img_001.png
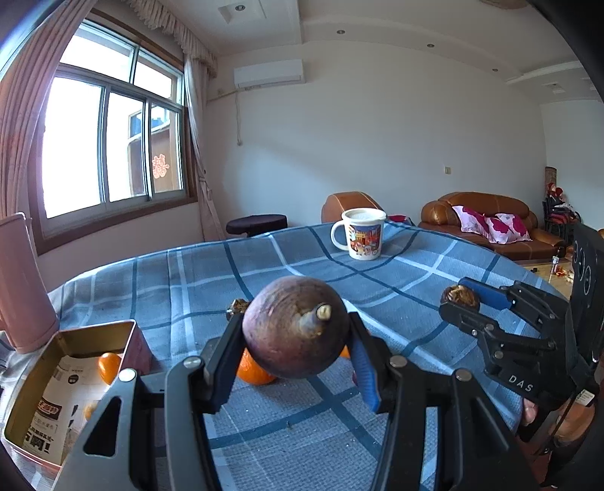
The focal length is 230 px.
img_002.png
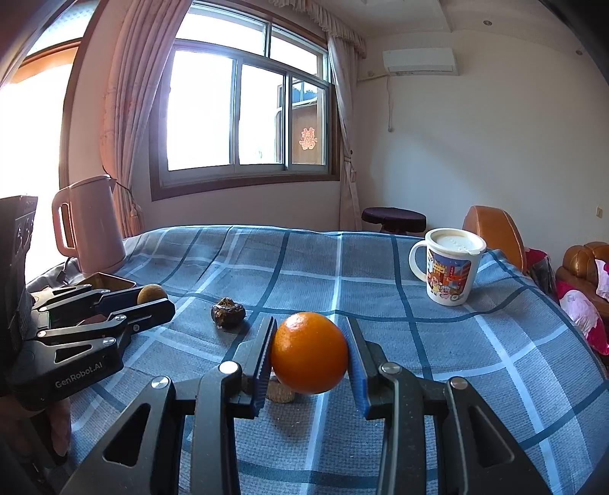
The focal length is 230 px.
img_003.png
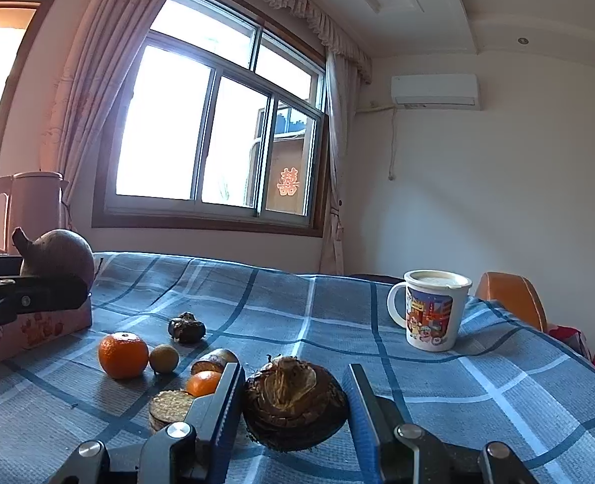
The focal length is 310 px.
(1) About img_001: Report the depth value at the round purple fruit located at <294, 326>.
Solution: I'd estimate 9 centimeters.
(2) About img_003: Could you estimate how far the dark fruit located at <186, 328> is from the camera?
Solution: I'd say 31 centimeters.
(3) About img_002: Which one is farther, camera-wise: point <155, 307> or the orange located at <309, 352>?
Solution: Farther: point <155, 307>
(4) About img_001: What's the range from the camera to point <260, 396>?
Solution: Close to 18 centimeters.
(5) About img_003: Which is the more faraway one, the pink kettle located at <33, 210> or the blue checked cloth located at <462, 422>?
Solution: Probably the pink kettle.
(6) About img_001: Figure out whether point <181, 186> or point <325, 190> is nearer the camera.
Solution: Closer: point <181, 186>
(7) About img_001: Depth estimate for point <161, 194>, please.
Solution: Roughly 172 centimeters.
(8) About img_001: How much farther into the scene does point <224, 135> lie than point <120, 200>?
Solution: 109 centimeters farther.
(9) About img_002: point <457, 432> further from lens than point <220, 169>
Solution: nope
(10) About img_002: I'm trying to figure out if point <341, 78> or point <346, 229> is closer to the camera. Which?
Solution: Point <341, 78> sits closer.
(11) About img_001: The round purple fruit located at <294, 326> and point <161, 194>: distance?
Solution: Roughly 209 centimeters in a straight line.
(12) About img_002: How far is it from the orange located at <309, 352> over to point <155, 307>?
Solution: Looks like 12 centimeters.
